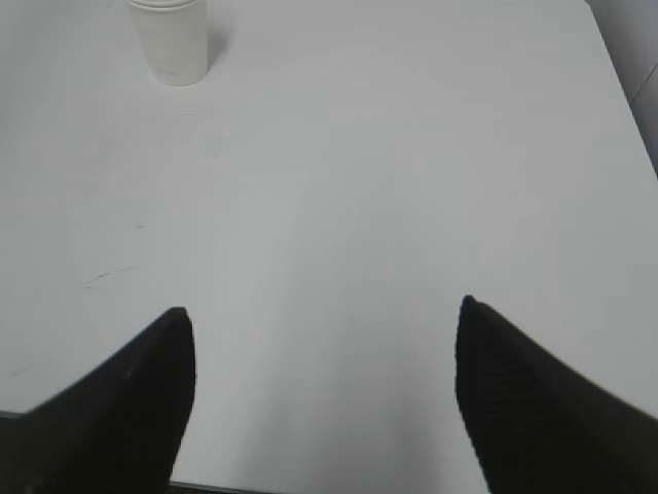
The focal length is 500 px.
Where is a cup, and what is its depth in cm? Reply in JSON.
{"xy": [172, 39], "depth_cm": 42.7}
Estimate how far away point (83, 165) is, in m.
0.405
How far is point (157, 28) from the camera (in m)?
0.414
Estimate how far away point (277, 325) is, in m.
0.337
